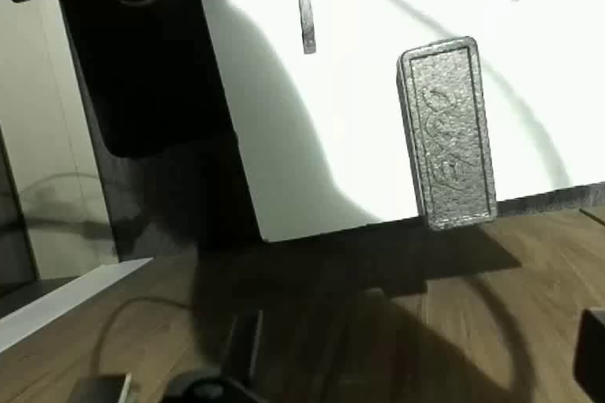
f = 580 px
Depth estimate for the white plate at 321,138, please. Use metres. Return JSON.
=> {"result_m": 0.435}
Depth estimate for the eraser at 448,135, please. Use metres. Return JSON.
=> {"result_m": 0.418}
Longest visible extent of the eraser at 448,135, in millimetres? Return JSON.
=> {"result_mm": 131}
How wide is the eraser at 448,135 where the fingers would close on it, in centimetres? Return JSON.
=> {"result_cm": 5.7}
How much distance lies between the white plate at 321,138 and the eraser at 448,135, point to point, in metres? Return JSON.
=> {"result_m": 0.093}
